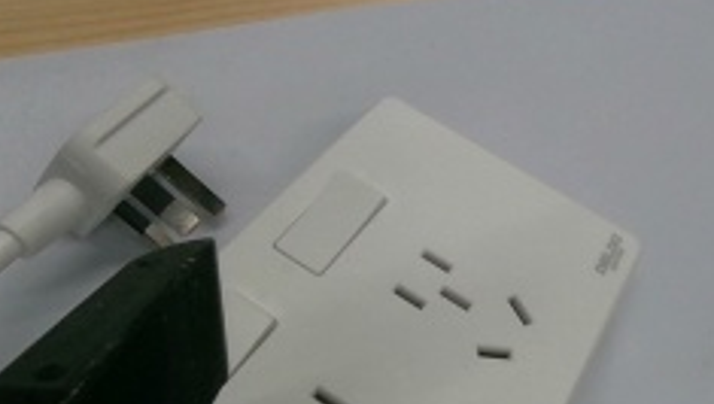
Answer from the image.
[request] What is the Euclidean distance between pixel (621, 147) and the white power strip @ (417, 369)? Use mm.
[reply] 133
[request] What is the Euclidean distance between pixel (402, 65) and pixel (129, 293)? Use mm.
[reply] 176
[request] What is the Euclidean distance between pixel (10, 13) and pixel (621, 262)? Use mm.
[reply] 241
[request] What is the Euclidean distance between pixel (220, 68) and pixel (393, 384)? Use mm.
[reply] 134
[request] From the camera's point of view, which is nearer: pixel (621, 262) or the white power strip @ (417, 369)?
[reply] white power strip @ (417, 369)
